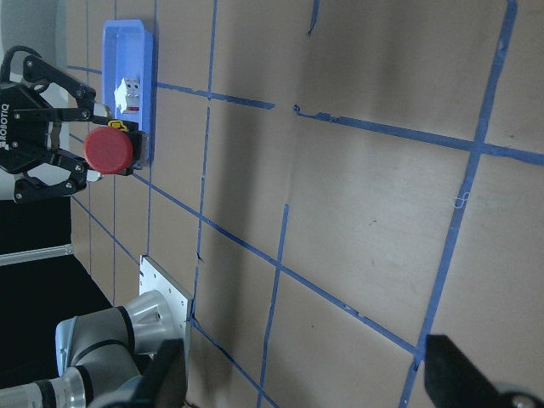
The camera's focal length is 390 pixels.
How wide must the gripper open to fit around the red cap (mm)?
Just about 43 mm.
